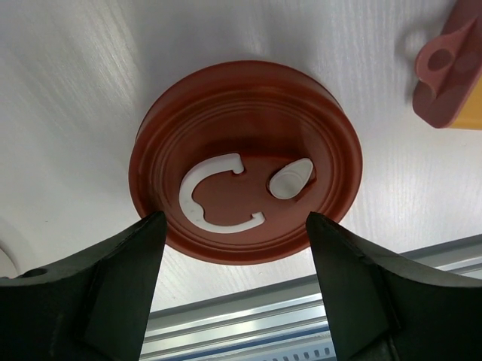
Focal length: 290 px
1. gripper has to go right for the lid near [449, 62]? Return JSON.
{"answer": true}
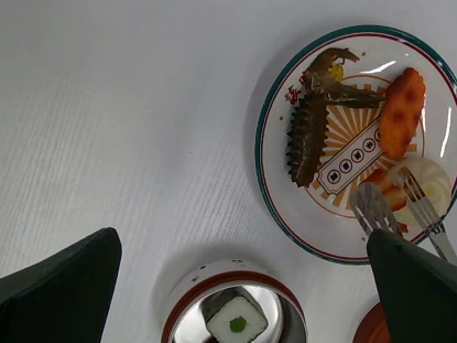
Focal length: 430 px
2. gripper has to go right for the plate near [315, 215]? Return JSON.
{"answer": true}
